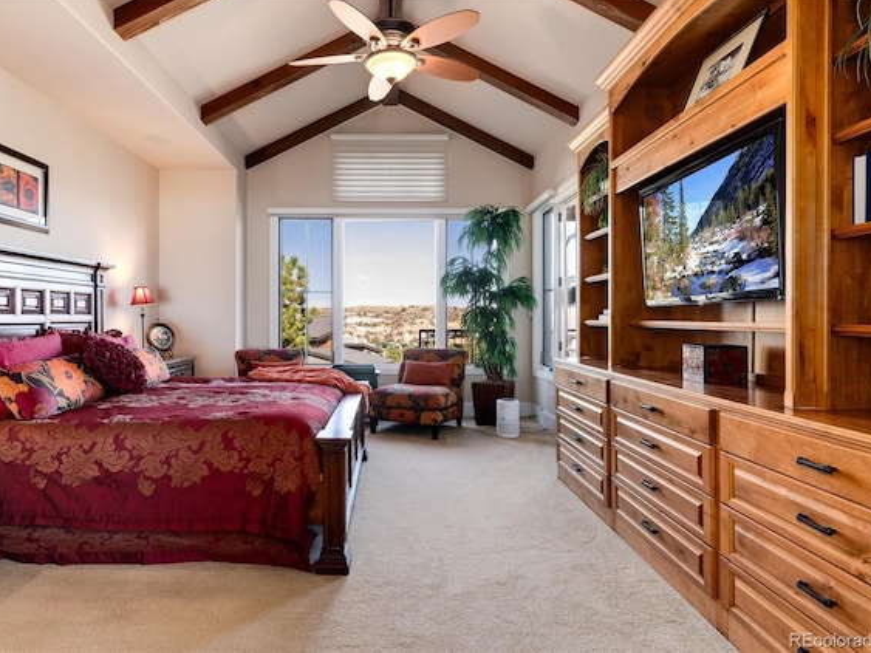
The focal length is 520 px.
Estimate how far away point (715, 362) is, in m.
2.355
